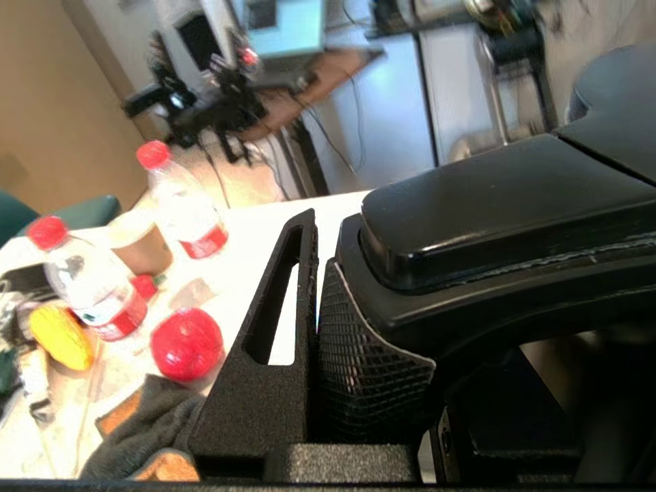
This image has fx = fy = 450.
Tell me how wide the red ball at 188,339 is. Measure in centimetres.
Close to 7.5 centimetres.
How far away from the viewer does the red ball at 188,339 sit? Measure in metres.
Its depth is about 0.472 metres.
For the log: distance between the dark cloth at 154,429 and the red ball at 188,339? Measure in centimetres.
Estimated: 9.3 centimetres.
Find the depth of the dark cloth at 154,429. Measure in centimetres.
Maybe 43.6 centimetres.
